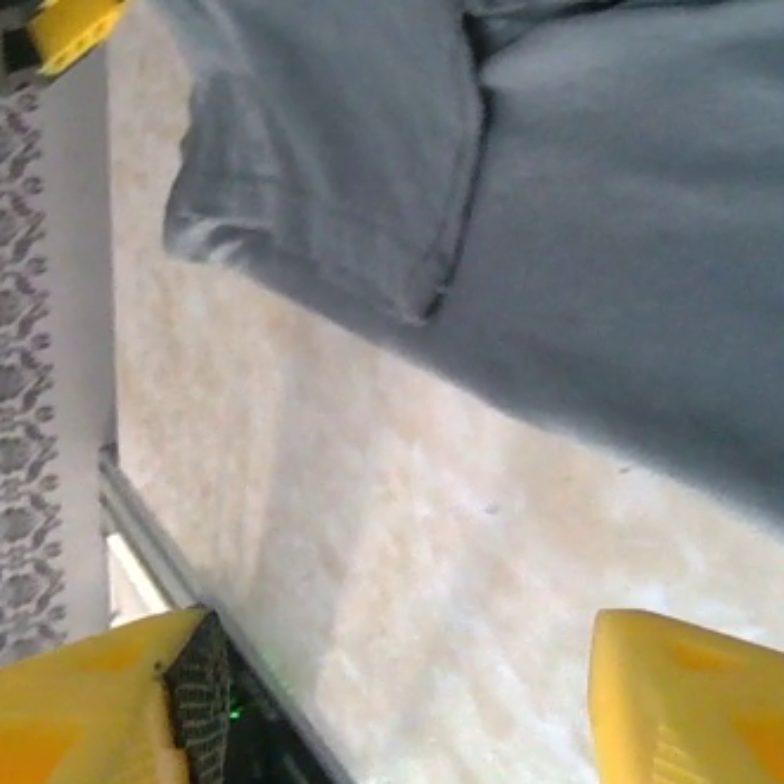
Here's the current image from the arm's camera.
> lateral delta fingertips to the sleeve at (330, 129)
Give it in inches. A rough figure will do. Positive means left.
+1
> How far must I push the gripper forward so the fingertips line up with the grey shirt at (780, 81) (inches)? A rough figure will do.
5
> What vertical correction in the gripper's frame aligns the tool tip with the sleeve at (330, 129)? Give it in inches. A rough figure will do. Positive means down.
+1
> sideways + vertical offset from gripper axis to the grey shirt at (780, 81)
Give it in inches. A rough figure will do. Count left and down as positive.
[-3, -1]
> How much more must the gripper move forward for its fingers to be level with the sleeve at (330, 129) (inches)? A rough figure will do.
12
